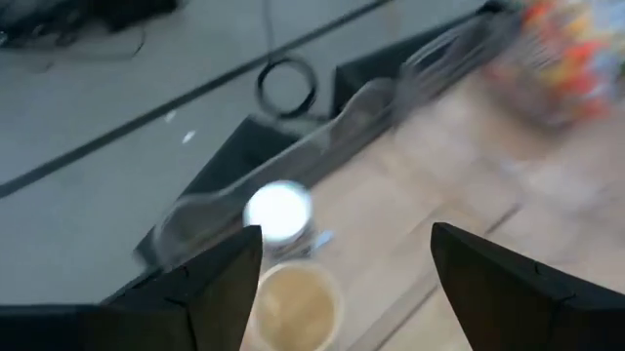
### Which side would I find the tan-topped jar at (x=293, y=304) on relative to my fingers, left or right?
Left

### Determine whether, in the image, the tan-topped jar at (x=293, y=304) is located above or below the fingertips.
Below

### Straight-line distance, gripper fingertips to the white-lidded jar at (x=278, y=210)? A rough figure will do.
123mm

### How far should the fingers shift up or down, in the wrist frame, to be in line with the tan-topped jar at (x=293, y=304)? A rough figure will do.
Down by 88mm

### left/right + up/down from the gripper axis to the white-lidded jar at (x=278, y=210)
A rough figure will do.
Left by 37mm, down by 43mm

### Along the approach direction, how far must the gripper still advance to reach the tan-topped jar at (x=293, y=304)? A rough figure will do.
64mm

